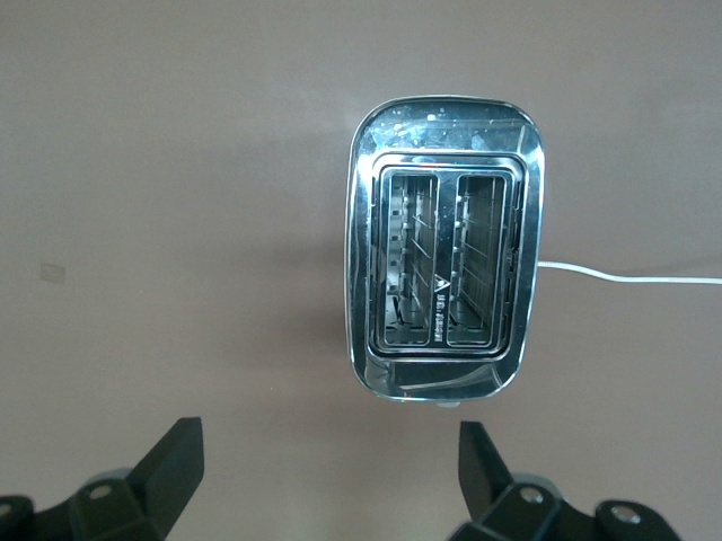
Depth to point [652, 479], please.
A: 120 cm
B: 61 cm
C: 236 cm
D: 467 cm
Answer: B
Range to point [90, 232]?
A: 52 cm
B: 99 cm
C: 27 cm
Answer: A
Point [652, 479] from point [463, 325], distance?
A: 89 cm
B: 45 cm
C: 178 cm
D: 23 cm
Answer: B
I'd like the distance from the camera to point [618, 354].
A: 37 cm
B: 57 cm
Answer: B
